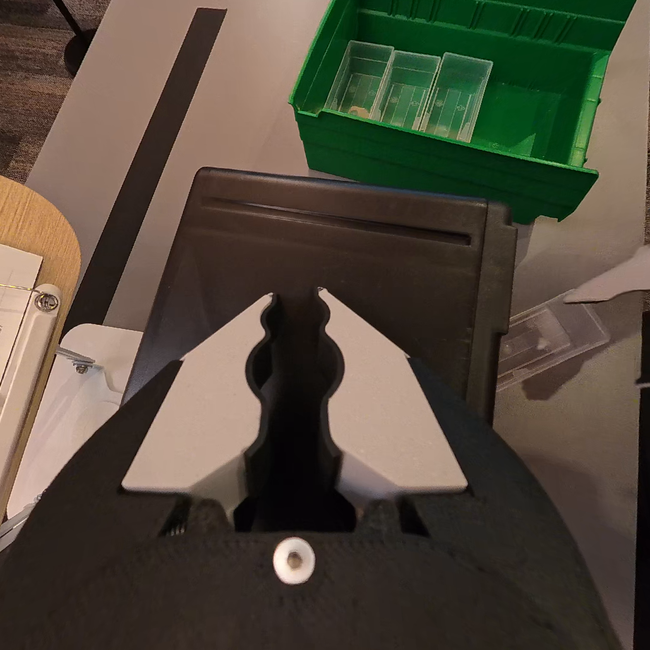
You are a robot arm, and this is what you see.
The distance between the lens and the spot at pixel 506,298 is 0.154 m.
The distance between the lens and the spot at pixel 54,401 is 0.344 m.
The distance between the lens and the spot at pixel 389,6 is 0.404 m.
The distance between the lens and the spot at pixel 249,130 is 0.437 m.
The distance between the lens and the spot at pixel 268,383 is 0.146 m.
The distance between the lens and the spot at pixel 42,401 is 0.344 m.
